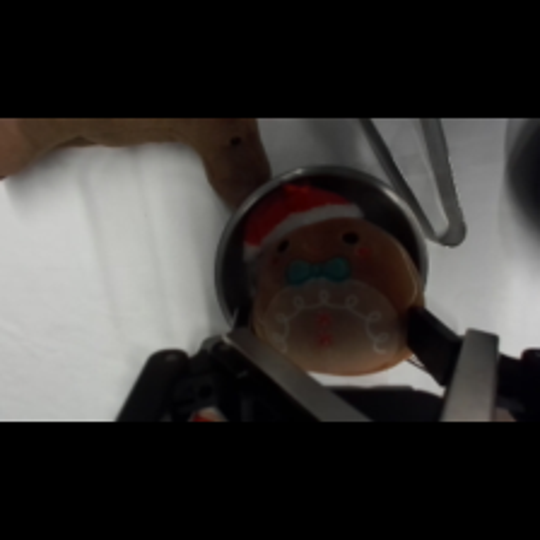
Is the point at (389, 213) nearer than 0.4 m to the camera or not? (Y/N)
Y

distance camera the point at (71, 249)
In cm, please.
22.6 cm

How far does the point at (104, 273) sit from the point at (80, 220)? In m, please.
0.043 m

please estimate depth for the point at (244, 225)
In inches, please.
7.0 in

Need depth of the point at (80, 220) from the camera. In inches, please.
8.7 in

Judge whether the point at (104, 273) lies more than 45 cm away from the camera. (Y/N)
N

